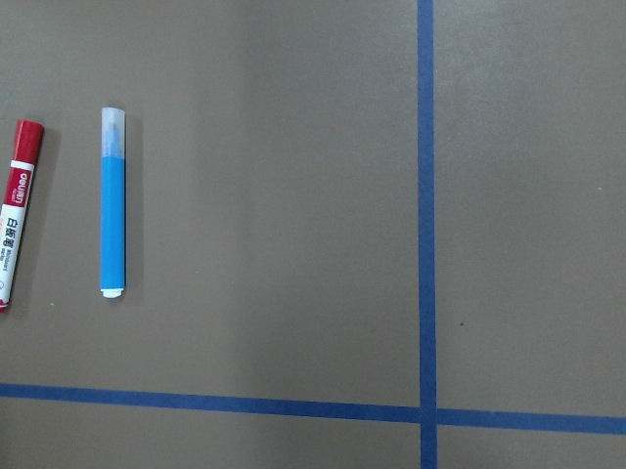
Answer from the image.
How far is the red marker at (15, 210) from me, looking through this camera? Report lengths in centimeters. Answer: 33.2 cm.
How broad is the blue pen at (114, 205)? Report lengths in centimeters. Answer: 1.6 cm.
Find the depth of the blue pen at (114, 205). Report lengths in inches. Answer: 12.5 in.
